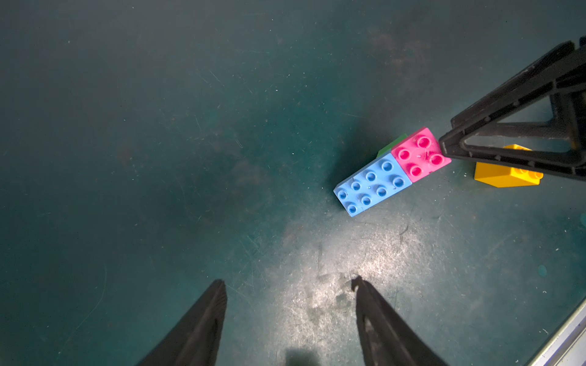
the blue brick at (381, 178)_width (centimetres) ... 3.2
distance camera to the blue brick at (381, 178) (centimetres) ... 17.4
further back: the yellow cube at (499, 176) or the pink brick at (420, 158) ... yellow cube
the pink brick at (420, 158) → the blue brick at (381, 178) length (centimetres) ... 3.2
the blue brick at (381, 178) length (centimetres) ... 6.0
